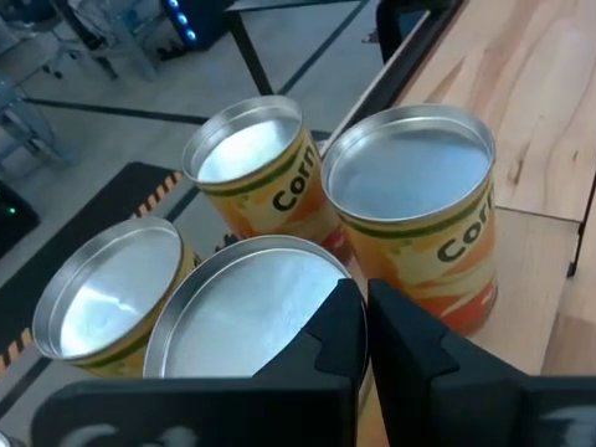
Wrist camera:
Q1. Work out how far point <190, 143> is from the camera's viewpoint. No need to be exact.
A1. Depth: 0.2 metres.

Q2. Range to point <31, 22>? No need to be exact.
A2. 3.7 metres or so.

Q3. Estimate how far from the lens point <129, 91> is. No need to be exact.
A3. Looks like 3.0 metres.

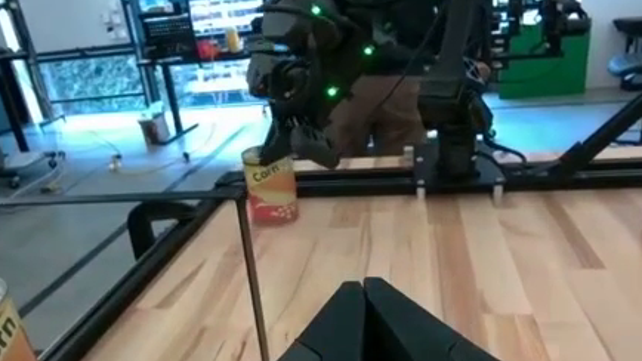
Q4. Work out how far point <335, 89> is from the camera's viewpoint. No need to be exact.
A4. Depth: 0.5 metres.

Q5. Range to point <309, 212>? No need to be exact.
A5. 0.7 metres or so.

Q6. Estimate how far from the lens point <22, 225> is. No need to be exact.
A6. Looks like 2.9 metres.

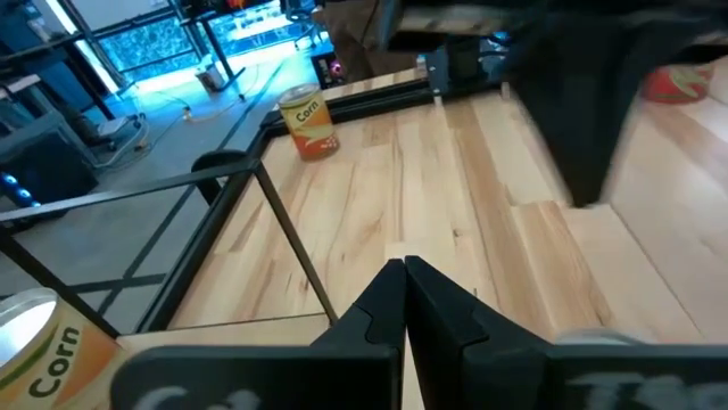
Q7. Work out how far point <248, 245> is from the camera's viewpoint. No need to be exact.
A7. Depth: 0.5 metres.

Q8. Range to point <77, 362>? No need to be exact.
A8. 0.2 metres or so.

Q9. Estimate how far from the lens point <388, 93> is. No need to be exact.
A9. Looks like 0.7 metres.

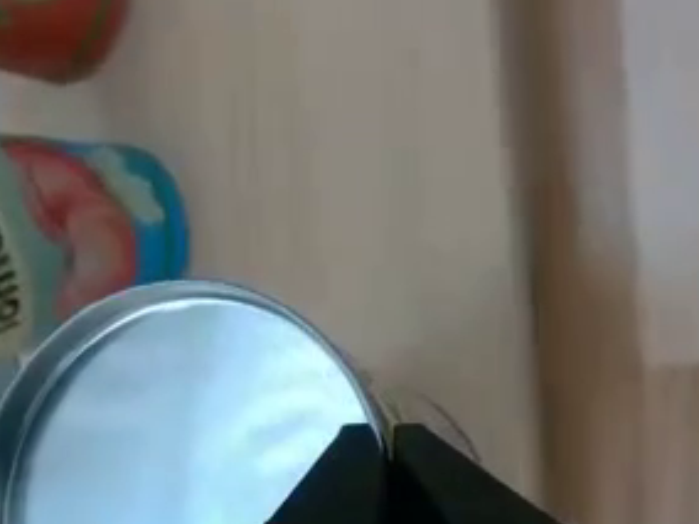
Q10. Work out how far point <77, 97> is from the camera's viewpoint. No need to be exact.
A10. Depth: 0.3 metres.

